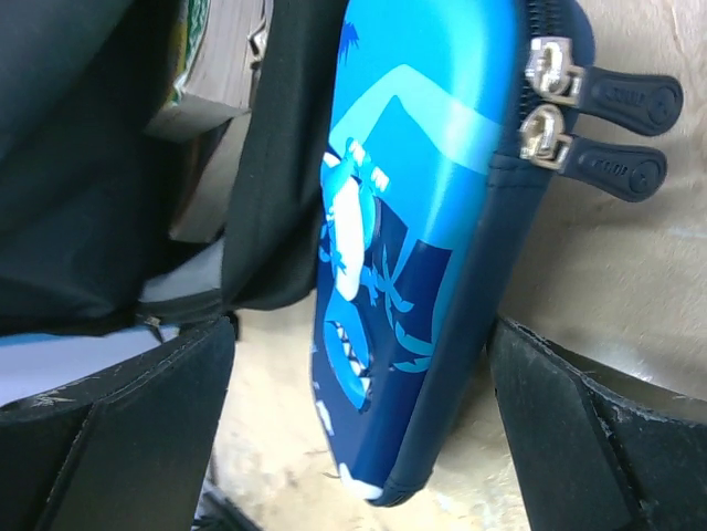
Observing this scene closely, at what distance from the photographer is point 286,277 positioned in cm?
24.0

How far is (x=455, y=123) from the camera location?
105 millimetres

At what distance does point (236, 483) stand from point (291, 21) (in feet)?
1.519

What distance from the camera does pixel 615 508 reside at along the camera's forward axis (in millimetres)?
74

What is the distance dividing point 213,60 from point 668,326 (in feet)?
0.749

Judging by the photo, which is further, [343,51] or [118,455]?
[343,51]

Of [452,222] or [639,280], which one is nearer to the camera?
[452,222]

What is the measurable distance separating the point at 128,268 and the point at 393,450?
238 mm

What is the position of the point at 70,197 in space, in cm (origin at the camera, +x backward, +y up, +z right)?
(-26.8, 4.7, -18.2)

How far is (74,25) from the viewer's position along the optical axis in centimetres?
19.9

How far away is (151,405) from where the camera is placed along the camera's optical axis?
0.092 m

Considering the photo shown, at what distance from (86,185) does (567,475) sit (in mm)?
305

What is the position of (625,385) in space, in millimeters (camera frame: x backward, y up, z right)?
(-85, -22, 52)

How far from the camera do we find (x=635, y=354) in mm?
145

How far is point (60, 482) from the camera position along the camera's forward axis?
6.5 centimetres

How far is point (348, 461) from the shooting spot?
0.190 metres
